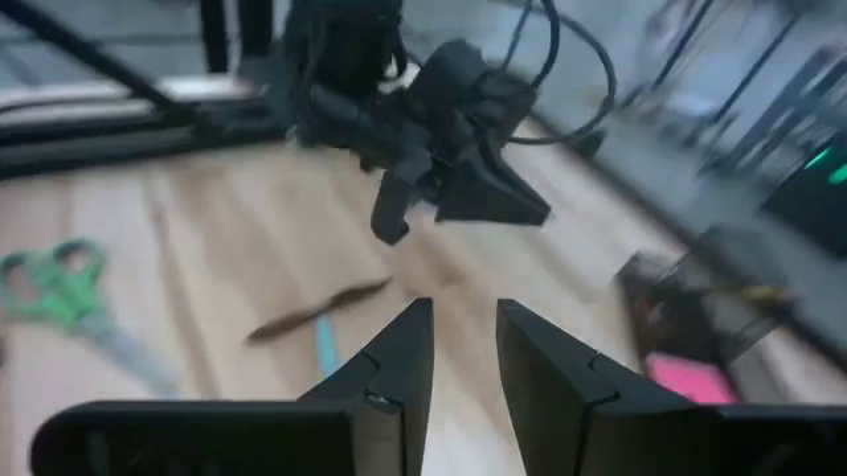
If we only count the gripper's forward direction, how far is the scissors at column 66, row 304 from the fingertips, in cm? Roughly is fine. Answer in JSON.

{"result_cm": 20}

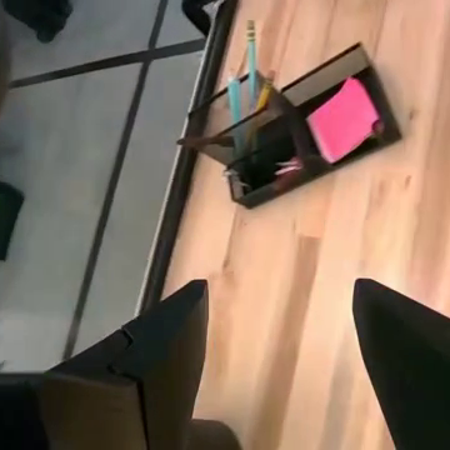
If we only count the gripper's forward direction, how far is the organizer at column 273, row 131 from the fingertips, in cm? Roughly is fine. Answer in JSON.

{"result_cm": 40}

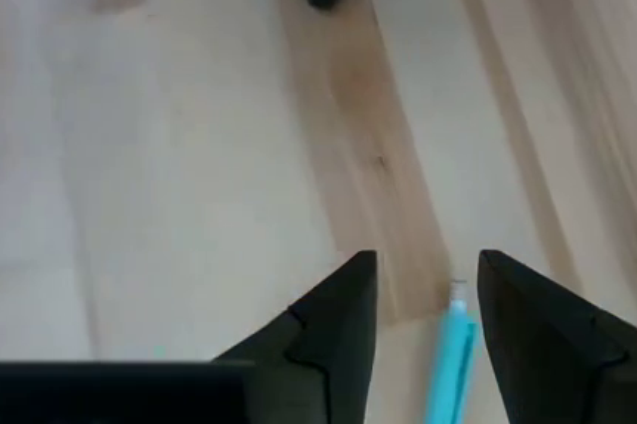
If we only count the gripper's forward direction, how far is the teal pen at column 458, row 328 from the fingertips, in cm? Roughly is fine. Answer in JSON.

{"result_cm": 4}

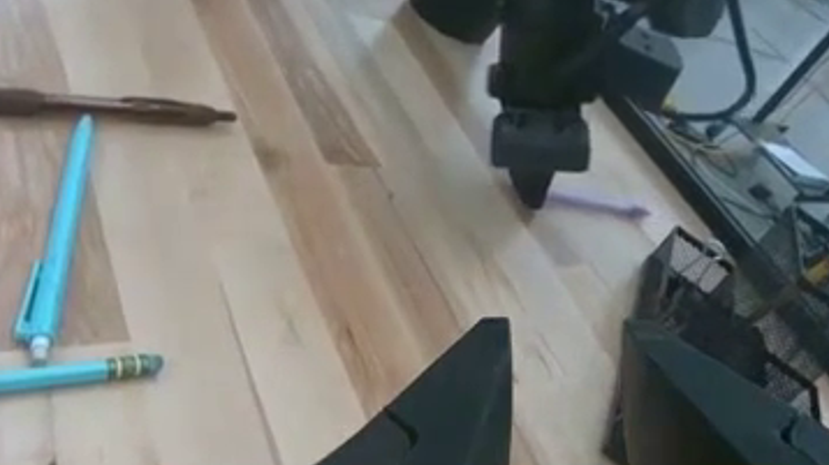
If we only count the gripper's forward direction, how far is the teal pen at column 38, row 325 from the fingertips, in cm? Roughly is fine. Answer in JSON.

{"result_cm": 15}

